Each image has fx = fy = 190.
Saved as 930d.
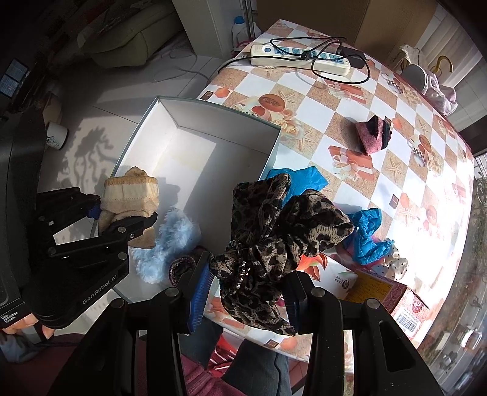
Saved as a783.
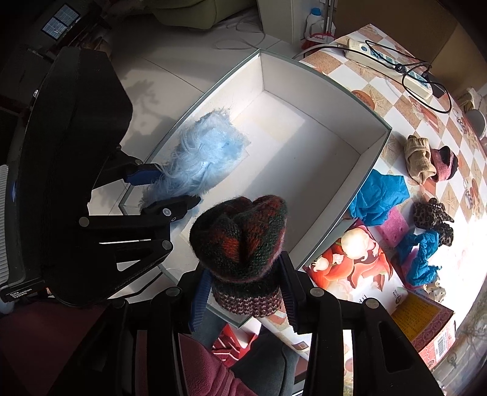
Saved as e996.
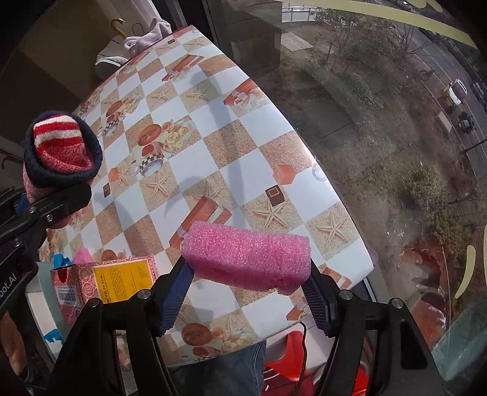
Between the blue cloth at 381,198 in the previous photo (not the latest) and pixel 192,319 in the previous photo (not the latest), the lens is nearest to pixel 192,319 in the previous photo (not the latest).
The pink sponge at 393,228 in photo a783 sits 22 centimetres from the camera.
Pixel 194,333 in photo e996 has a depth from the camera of 24 centimetres.
